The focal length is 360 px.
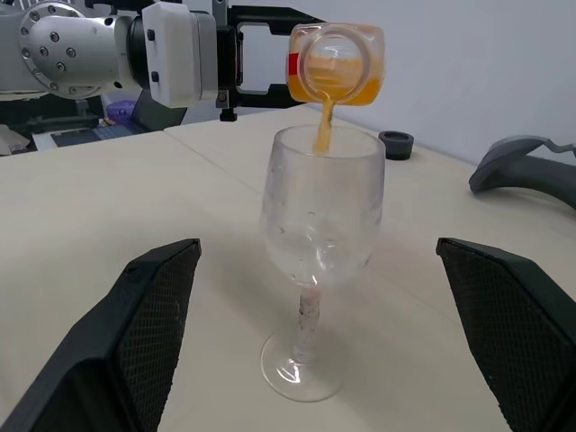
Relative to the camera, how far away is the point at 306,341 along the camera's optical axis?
268 mm

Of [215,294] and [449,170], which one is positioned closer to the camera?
[215,294]

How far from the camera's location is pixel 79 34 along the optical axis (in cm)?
21.4

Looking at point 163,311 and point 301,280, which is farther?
point 301,280

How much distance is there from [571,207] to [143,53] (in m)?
0.567

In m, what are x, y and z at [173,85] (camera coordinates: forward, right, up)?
(0.186, -0.058, 0.068)

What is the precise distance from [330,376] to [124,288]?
0.226 m

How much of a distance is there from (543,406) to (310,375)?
0.216m

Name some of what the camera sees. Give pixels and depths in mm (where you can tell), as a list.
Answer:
- drink [320,134]: 198 mm
- wine glass [320,212]

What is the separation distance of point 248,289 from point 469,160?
0.477 meters

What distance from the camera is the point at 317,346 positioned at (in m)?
0.281

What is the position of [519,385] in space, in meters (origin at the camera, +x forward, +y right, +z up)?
(0.068, 0.046, -0.033)

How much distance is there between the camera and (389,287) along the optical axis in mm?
342

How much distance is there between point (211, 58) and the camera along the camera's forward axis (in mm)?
194

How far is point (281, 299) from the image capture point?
32.3 centimetres

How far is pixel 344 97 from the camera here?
178 millimetres

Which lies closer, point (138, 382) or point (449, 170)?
point (138, 382)

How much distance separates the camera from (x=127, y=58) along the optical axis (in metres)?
0.224
